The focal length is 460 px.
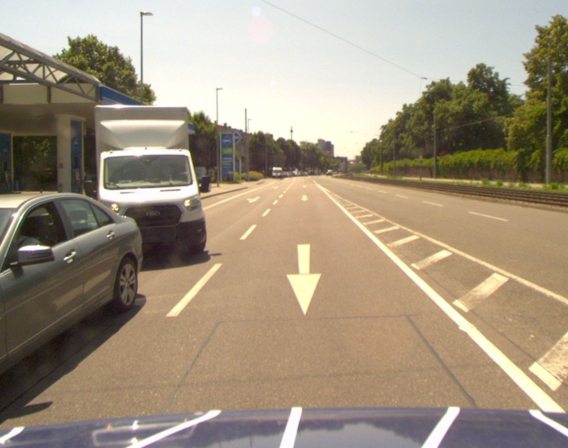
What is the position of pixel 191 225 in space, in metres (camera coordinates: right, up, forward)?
(-1.66, 0.01, 8.57)

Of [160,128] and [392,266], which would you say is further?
[160,128]

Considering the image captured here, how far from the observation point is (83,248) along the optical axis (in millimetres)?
4809

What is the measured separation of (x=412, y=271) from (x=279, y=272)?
216cm

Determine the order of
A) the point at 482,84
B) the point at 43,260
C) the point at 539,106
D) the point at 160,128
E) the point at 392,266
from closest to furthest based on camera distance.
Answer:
the point at 43,260 < the point at 392,266 < the point at 160,128 < the point at 539,106 < the point at 482,84

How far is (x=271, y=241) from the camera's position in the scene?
11.5m

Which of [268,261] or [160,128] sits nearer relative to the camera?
[268,261]

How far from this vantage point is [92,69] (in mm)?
48033

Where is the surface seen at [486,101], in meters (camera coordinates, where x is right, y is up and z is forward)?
(28.42, 17.18, 62.56)

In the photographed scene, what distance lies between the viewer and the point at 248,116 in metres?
68.4

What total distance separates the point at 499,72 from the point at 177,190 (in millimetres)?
73845

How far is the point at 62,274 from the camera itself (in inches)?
166

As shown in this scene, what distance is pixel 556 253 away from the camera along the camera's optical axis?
8.77m

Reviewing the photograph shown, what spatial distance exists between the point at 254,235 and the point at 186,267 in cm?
408

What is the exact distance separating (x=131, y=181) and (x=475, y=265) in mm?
7776

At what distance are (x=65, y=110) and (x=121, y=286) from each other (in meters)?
20.6

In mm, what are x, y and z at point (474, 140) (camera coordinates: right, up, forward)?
(28263, 12395, 66896)

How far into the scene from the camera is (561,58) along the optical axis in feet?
128

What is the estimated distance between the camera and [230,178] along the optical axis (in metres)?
66.9

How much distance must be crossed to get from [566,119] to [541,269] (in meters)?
37.4

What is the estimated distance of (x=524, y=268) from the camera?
7522 millimetres

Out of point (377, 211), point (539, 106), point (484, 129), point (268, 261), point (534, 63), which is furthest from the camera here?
point (484, 129)

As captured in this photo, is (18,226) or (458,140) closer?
(18,226)
